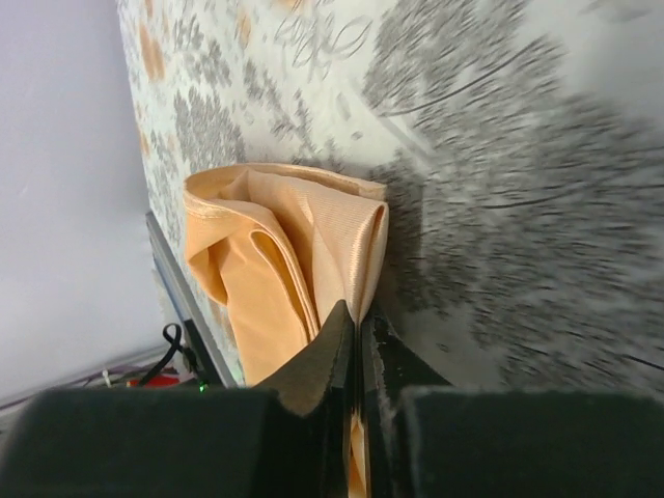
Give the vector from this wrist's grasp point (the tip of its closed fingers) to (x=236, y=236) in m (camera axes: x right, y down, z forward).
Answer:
(-0.050, -0.026, 0.047)

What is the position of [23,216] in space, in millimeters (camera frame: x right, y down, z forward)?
(-381, -40, 577)

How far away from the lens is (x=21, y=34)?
472 millimetres

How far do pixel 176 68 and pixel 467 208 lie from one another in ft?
0.888

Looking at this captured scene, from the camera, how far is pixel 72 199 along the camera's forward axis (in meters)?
0.593

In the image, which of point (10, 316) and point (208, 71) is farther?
point (10, 316)

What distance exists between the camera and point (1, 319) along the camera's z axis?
63.9 centimetres

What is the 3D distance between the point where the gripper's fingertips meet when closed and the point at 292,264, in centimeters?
3.2

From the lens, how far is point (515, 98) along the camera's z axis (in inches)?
3.51

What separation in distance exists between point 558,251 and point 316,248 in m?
0.082

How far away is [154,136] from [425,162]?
402 millimetres

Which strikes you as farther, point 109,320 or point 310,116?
point 109,320

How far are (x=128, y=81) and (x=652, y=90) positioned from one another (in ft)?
1.909

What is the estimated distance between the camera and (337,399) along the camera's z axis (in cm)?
7.1

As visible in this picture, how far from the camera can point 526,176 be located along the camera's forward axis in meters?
0.091

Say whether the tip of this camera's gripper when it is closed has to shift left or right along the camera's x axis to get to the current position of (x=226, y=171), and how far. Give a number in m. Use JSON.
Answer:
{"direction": "left", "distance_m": 0.056}

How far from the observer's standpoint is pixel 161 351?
820 millimetres

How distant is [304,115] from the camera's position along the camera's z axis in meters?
0.170

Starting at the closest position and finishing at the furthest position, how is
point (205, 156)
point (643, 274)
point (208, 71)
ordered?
point (643, 274) < point (208, 71) < point (205, 156)

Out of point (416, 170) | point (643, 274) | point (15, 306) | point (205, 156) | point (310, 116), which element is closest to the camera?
point (643, 274)

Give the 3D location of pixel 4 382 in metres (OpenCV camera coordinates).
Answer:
(-0.489, 0.200, 0.696)

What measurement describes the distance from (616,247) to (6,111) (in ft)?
1.981

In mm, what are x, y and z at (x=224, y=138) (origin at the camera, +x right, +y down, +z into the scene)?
(-60, -63, 259)

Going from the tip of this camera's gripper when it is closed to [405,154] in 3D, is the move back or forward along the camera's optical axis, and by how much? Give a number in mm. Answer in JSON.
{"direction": "back", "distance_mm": 25}

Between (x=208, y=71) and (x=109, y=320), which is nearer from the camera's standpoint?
(x=208, y=71)

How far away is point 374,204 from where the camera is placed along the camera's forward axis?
13.0cm

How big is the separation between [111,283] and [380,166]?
26.15 inches
